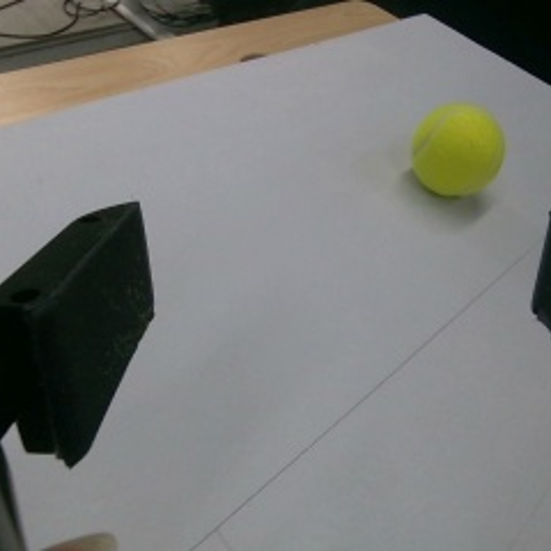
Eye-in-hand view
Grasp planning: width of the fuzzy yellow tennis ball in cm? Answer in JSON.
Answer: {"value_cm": 6.1}
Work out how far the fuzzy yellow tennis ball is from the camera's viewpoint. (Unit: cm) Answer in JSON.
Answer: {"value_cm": 33.7}
